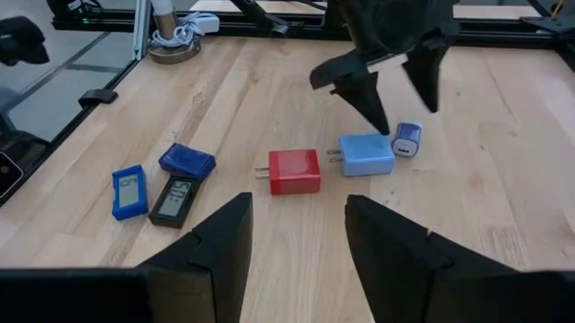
From the end effector fingertips to the red block it is 0.237m.
